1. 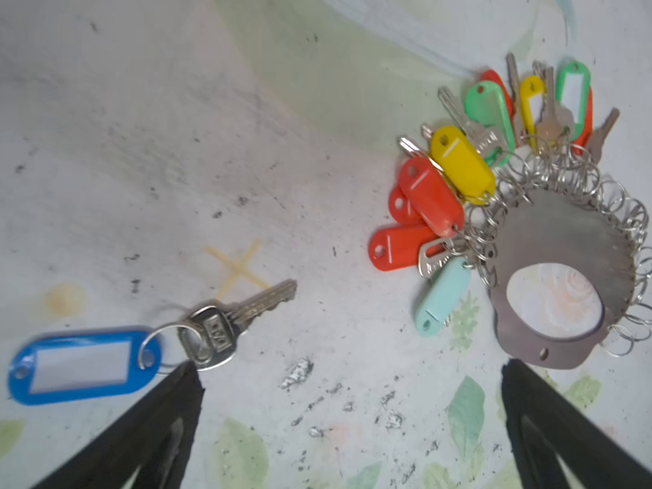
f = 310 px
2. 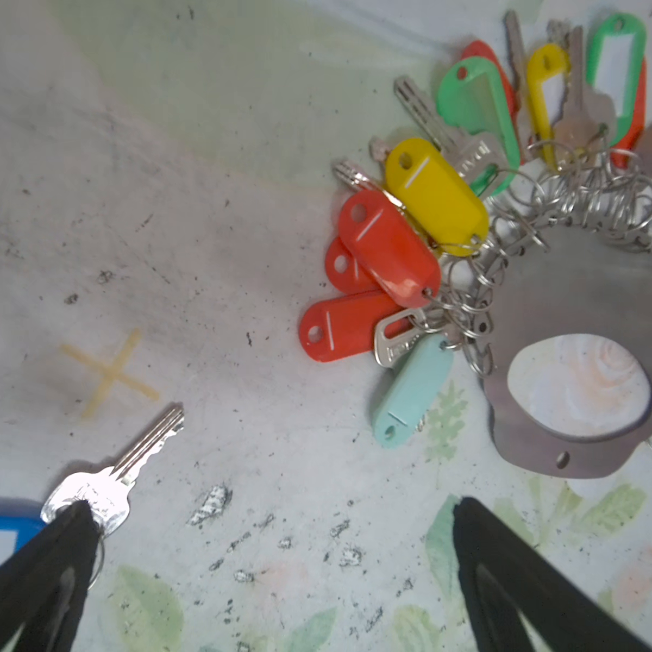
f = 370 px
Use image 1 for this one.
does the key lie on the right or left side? right
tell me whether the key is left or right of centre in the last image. left
